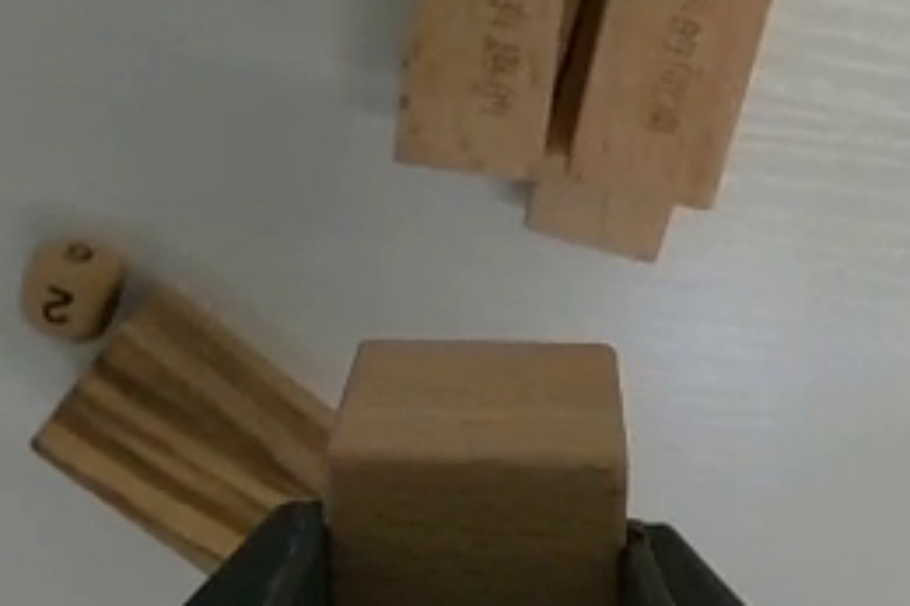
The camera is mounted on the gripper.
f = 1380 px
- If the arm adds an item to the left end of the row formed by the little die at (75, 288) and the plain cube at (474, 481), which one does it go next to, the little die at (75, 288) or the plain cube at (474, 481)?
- the little die
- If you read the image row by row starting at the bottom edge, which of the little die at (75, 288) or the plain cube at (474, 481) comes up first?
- the plain cube
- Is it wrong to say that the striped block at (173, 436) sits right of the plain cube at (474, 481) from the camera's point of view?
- yes
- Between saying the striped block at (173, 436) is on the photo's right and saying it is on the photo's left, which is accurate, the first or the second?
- the second
